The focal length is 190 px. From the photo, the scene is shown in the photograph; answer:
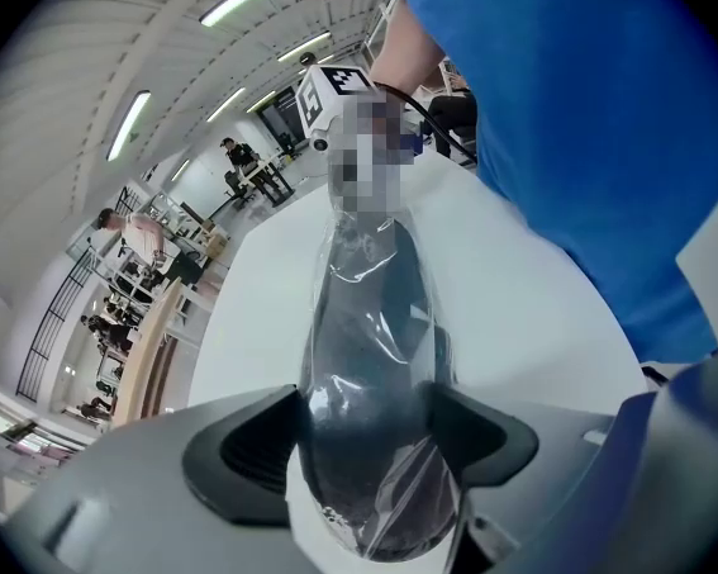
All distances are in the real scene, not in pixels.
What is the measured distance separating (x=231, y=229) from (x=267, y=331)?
202.95 inches

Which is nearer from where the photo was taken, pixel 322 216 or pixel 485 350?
pixel 485 350

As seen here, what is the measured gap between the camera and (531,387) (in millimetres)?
110

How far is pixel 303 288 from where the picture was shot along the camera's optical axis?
29.9 cm

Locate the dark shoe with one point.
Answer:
[372,352]

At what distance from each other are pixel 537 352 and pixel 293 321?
0.29 metres

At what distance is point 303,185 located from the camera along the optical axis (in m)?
3.47

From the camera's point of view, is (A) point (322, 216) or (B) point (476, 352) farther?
(A) point (322, 216)

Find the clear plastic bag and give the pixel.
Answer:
[390,488]

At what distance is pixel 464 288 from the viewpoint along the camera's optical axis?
186 mm

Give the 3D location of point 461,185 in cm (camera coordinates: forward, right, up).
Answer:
(28.0, 17.3, 17.3)

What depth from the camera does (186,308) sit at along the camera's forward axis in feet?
9.31

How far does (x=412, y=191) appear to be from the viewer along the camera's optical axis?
327 millimetres

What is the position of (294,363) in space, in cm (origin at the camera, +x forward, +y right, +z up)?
(22.4, -8.2, -9.6)

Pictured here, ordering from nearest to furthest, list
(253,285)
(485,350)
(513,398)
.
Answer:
1. (513,398)
2. (485,350)
3. (253,285)

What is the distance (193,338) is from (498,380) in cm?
316.6

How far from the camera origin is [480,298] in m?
0.17

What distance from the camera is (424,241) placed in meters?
0.25

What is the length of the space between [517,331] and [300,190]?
391.2 centimetres
